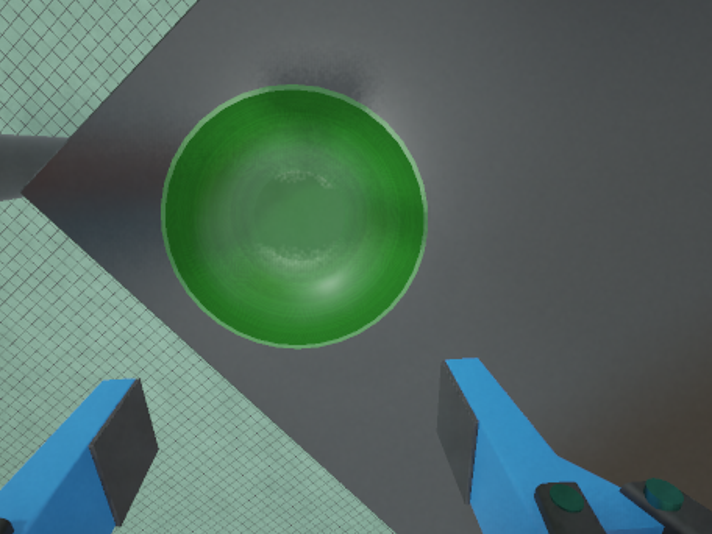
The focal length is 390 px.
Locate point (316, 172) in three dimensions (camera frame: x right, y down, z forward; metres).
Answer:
(-0.033, -0.076, 0.311)

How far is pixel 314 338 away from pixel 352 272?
0.212ft

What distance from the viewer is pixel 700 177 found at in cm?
34.9

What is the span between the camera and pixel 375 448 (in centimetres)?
40.2

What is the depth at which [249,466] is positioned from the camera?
1261 millimetres

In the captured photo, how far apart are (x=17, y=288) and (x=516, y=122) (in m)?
1.292

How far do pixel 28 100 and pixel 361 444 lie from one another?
1108 millimetres

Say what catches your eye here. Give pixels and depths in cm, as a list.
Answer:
- bowl (294,216): 31.9 cm

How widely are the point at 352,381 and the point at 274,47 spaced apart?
29.6 centimetres

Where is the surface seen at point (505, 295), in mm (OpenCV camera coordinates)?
(135, 27, 364)

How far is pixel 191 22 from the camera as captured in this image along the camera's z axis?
27.5 cm

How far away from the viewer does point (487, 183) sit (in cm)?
33.2

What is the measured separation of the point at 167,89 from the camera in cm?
28.6

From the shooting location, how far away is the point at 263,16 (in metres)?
0.279

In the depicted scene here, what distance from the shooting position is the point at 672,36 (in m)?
0.313
